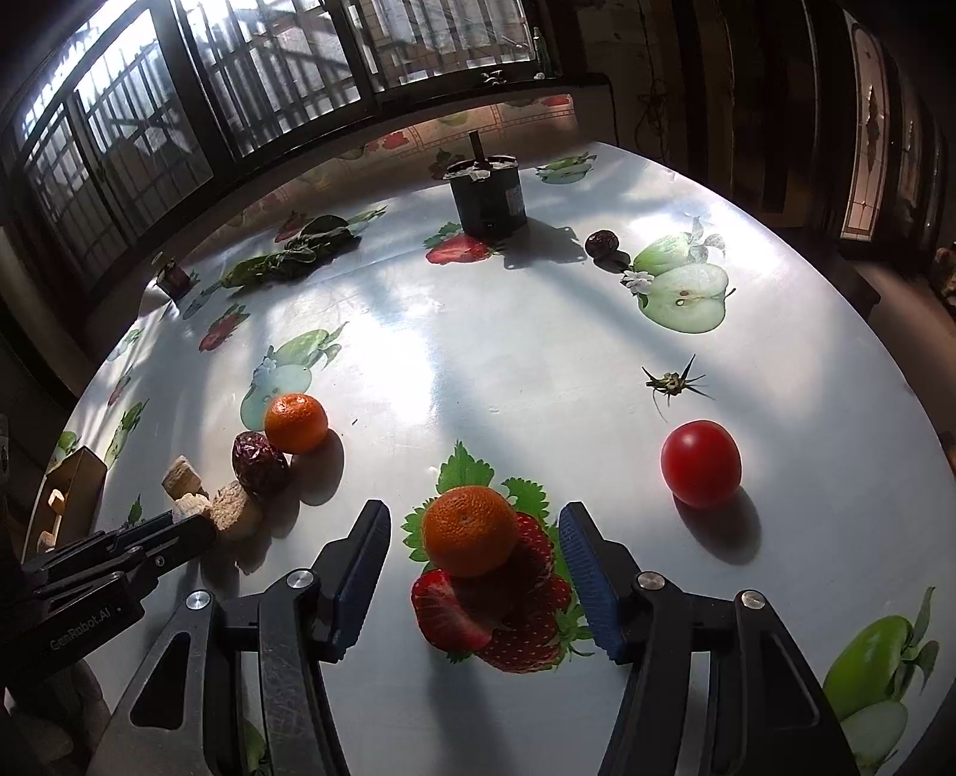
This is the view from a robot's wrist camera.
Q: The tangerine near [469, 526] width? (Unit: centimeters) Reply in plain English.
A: Somewhere near 3.1 centimeters.
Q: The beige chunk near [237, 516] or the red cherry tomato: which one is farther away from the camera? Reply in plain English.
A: The farther one is the beige chunk.
